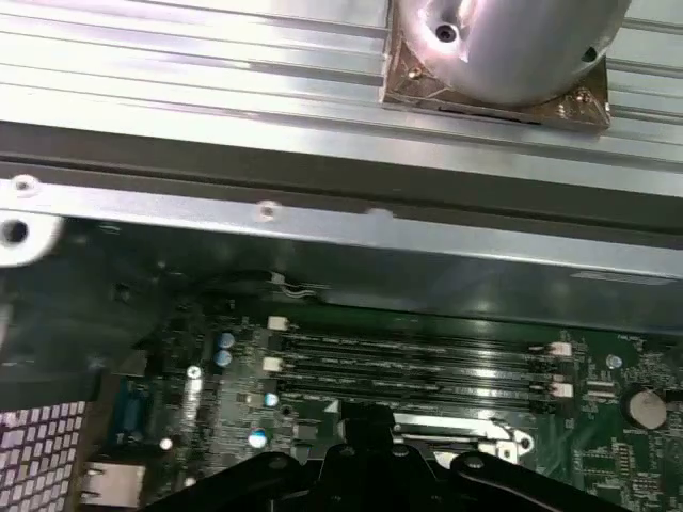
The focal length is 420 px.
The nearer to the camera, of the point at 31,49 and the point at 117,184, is the point at 117,184.
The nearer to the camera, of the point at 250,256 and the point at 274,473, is the point at 274,473.
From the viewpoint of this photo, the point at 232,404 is 22 cm away.
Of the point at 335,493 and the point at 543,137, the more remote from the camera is the point at 543,137.
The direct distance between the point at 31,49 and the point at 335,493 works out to 33 cm.
